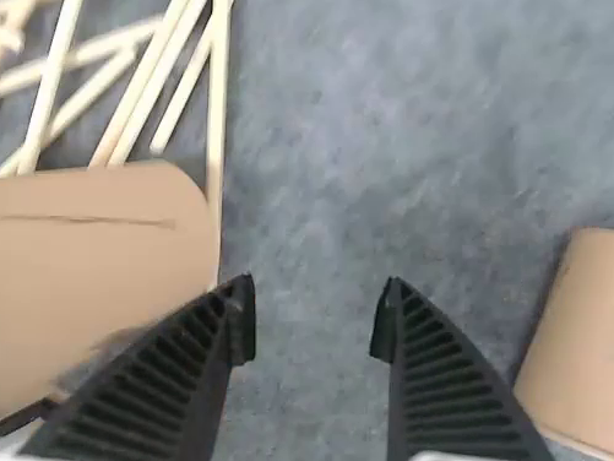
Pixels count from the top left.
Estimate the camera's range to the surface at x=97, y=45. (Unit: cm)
20.5

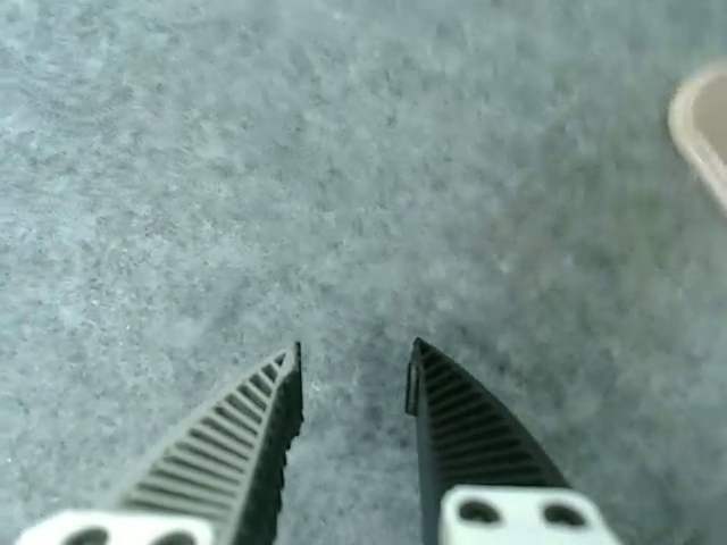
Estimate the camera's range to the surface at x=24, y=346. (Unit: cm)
17.6

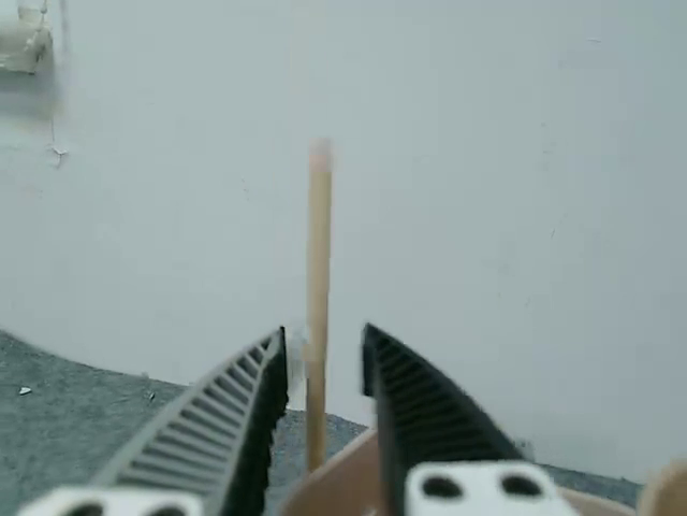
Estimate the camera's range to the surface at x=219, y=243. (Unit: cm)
36.7

